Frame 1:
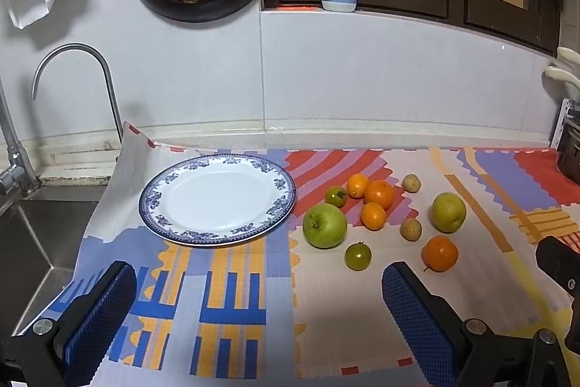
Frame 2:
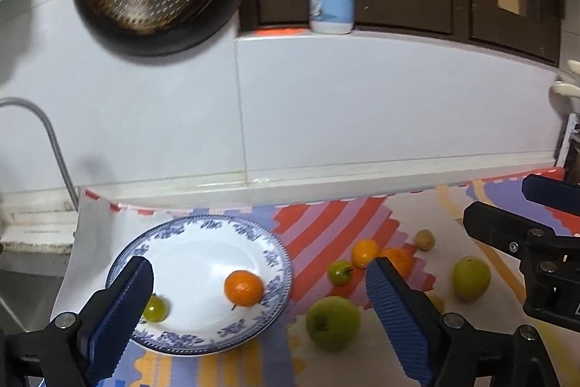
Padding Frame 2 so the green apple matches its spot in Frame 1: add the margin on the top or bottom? Bottom.
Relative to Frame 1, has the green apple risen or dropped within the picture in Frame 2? Dropped.
